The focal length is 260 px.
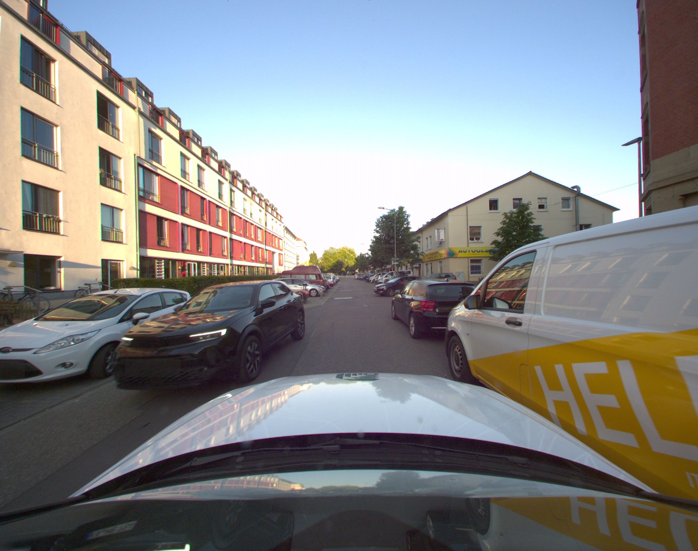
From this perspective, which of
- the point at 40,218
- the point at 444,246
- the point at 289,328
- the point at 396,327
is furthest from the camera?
the point at 444,246

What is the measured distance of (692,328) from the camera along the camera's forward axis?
1.19 meters

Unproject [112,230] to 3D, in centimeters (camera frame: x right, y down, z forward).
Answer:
(-1614, -284, 1747)

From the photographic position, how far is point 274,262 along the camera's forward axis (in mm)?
57055

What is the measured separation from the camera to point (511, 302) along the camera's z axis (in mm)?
2613

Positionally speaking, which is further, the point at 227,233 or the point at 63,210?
the point at 227,233

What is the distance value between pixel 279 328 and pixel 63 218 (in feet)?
57.9

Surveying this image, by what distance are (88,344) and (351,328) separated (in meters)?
5.42

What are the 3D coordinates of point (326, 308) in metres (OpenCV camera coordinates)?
(-1.30, 1.63, 12.51)

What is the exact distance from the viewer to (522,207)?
22.8m

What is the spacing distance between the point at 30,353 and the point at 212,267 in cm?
2875

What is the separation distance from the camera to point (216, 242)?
1227 inches

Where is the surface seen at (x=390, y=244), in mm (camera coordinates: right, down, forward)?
(4256, -3444, 30741)

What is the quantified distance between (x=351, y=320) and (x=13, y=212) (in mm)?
16764

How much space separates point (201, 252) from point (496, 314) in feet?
101

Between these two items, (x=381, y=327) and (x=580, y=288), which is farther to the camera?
(x=381, y=327)

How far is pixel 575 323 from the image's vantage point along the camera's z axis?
1759 mm

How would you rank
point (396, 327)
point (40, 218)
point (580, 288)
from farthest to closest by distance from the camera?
point (40, 218)
point (396, 327)
point (580, 288)

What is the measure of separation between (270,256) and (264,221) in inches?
289

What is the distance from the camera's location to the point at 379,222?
103 feet

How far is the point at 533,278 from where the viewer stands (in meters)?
2.28

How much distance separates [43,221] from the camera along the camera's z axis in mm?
13564

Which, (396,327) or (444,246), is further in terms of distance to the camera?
(444,246)
